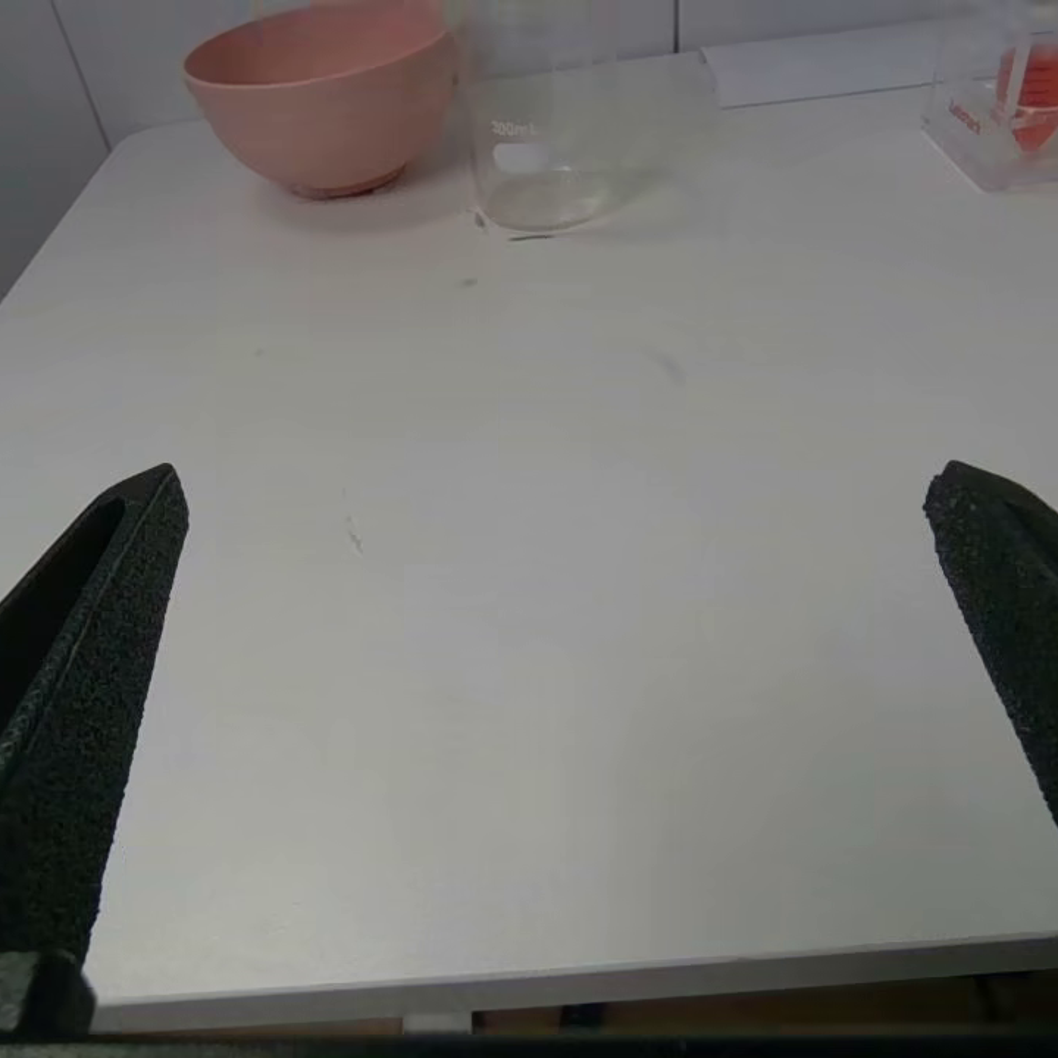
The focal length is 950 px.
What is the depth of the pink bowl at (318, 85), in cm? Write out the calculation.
Physical size ≈ 12.8 cm
Edge pixels: (207, 118), (453, 83)
Apparent size = √((453 - 207)² + (118 - 83)²) = 248 px
Depth = focal length × physical size / apparent size = 950 × 12.8 / 248 = 49.0 cm
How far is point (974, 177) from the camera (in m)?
0.436
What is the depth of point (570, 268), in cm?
42.7
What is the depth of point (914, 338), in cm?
35.6
